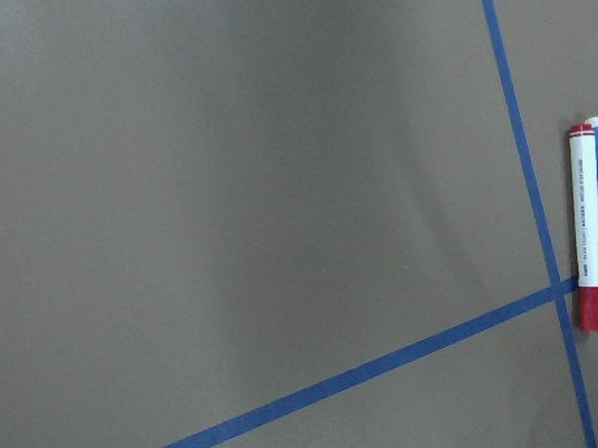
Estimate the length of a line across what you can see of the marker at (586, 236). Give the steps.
Physical size ≈ 14.2 cm
Endpoints: (581, 125), (592, 331)
Apparent size = √((592 - 581)² + (331 - 125)²) = 206 px
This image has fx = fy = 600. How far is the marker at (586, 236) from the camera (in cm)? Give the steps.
Distance from the camera = focal length × physical size / apparent size = 600 × 14.2 / 206 = 41.4 cm
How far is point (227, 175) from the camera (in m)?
0.327
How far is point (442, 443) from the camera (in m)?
0.374
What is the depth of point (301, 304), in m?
0.341
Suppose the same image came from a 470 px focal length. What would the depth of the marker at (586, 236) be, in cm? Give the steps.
Distance from the camera = focal length × physical size / apparent size = 470 × 14.2 / 206 = 32.4 cm
